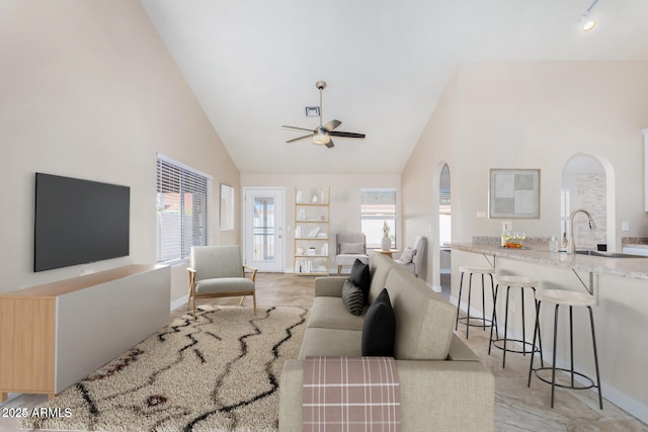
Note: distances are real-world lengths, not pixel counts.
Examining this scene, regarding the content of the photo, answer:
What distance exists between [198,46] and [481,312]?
480 cm

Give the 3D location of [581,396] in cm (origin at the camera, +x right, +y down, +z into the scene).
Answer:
(174, 121, 238)

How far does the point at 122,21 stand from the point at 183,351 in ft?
10.7

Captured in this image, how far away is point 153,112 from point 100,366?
280 cm

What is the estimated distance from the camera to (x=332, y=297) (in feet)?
11.6

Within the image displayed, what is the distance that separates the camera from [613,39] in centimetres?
434

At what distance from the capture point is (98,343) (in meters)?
2.65

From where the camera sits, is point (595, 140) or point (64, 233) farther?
point (595, 140)

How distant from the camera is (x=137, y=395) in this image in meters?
2.36

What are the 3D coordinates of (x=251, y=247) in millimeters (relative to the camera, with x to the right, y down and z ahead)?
(-1645, 713, 8039)

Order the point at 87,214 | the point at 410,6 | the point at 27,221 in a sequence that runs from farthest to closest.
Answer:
the point at 410,6, the point at 87,214, the point at 27,221

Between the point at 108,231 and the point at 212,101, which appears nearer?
the point at 108,231

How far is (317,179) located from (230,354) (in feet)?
17.7

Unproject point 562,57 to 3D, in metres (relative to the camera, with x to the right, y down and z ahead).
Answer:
(3.05, -2.04, 4.53)

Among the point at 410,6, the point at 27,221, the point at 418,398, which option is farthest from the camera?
the point at 410,6

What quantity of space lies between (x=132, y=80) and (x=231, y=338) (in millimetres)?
2874

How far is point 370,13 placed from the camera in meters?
4.09

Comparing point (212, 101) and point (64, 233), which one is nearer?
point (64, 233)

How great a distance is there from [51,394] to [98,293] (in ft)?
2.22

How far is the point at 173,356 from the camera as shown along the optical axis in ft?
9.91

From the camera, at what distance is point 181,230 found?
5.15 m

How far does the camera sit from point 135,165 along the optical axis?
3820mm

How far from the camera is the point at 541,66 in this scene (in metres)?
4.59
